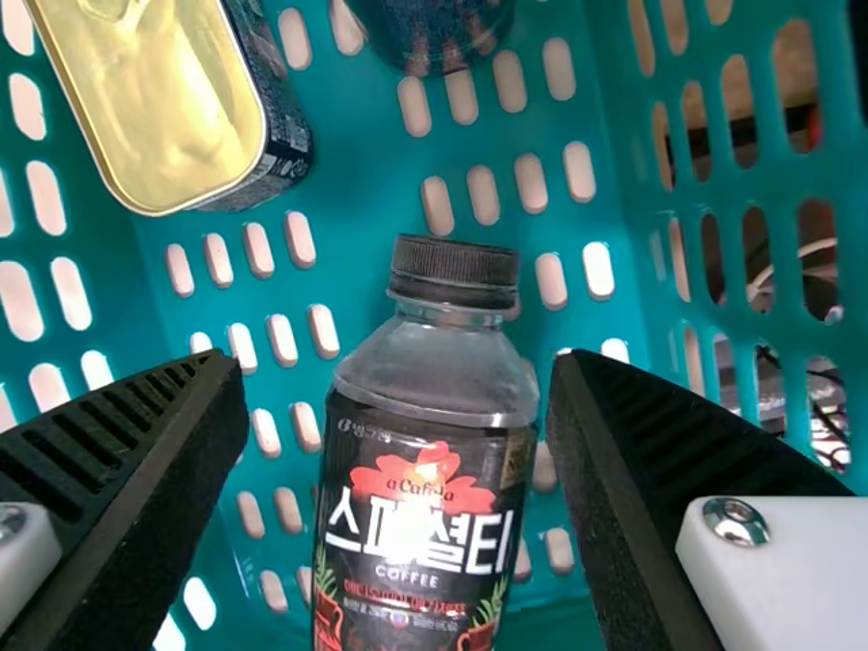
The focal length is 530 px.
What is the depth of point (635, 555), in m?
0.068
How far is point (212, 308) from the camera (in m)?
0.217
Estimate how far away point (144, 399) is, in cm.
9.9
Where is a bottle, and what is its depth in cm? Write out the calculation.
Pixel: (422, 522)
Edges: (325, 439), (532, 459)
Apparent size = √((532 − 325)² + (459 − 439)²) = 208 px
True size ≈ 6.0 cm
Depth = focal length × true size / apparent size = 530 × 6.0 / 208 = 15.3 cm
